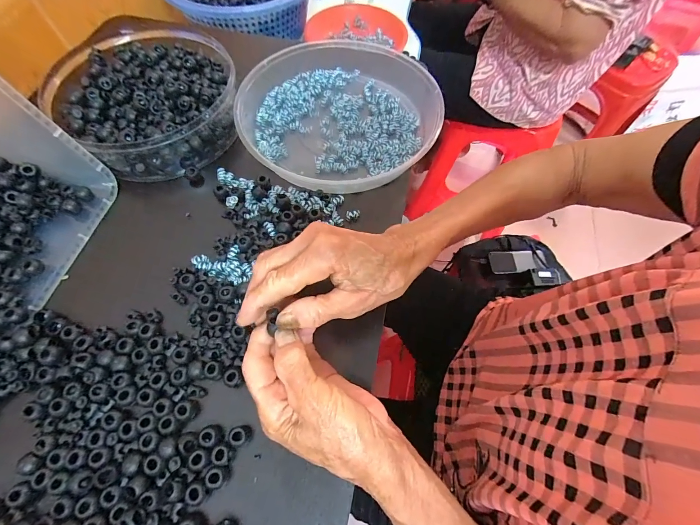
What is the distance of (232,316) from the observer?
0.280 metres

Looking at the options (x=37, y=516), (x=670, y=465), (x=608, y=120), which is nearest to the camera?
(x=670, y=465)

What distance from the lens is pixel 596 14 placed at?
20.36 inches

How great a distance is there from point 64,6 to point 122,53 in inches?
6.37

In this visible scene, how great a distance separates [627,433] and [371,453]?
13.9cm

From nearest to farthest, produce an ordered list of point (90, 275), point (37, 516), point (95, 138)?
1. point (37, 516)
2. point (95, 138)
3. point (90, 275)

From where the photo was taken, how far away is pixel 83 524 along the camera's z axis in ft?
0.692

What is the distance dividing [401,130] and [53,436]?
43.0 centimetres

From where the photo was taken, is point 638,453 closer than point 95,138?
Yes

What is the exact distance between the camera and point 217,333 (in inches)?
10.72

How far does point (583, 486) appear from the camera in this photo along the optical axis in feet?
0.598

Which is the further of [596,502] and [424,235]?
[424,235]

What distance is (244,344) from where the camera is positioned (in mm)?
270

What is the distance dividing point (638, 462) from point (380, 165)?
309mm

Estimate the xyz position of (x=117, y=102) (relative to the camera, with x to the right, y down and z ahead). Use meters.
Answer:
(-0.259, -0.179, 0.353)

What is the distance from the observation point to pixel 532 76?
67.2 centimetres

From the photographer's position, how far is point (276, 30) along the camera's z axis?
0.565 meters

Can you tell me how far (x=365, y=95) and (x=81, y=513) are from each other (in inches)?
18.87

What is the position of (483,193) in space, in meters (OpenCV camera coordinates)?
(0.124, -0.064, 0.295)

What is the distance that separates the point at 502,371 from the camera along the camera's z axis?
0.323 metres

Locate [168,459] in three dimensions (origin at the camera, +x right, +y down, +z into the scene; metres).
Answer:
(-0.132, 0.143, 0.230)

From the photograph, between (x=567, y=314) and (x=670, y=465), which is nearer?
(x=670, y=465)

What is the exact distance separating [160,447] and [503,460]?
26.5 centimetres
